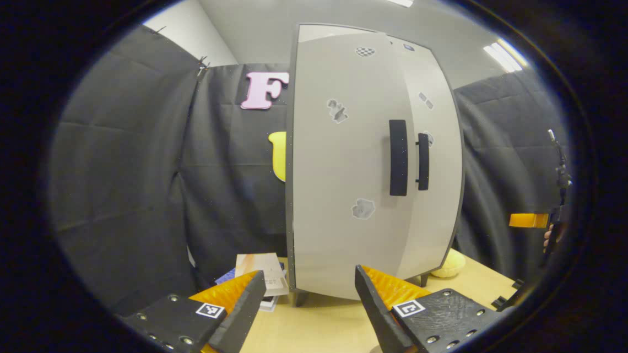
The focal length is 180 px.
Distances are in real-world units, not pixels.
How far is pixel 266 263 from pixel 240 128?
0.797 meters

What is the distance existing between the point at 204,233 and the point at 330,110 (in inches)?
36.10

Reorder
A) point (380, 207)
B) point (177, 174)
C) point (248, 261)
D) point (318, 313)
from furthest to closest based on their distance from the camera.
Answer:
point (177, 174) → point (248, 261) → point (318, 313) → point (380, 207)

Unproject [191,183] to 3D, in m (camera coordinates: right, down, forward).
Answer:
(-0.642, 0.034, 0.768)

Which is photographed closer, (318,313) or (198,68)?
(318,313)

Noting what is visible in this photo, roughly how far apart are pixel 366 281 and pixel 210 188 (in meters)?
0.914

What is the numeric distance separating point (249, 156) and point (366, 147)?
2.348 feet

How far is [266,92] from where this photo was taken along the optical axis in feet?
3.112

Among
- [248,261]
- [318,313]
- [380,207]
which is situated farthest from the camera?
[248,261]

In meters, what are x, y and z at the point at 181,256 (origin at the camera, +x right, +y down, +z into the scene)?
(-0.675, 0.463, 0.619)

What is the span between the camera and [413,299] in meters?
0.071

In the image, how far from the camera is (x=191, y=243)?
2.424 feet

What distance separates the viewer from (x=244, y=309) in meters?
0.076

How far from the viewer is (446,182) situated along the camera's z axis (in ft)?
1.369

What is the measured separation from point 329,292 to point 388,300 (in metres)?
0.413

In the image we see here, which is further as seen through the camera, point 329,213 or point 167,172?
point 167,172

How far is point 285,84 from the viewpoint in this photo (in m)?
0.985

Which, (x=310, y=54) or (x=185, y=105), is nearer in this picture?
(x=310, y=54)

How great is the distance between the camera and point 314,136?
0.370 m

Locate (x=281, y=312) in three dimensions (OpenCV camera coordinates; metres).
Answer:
(-0.100, 0.500, 0.399)

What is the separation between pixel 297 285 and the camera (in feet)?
1.344

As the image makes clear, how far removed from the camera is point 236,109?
0.892 m

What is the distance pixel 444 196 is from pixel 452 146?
185 millimetres
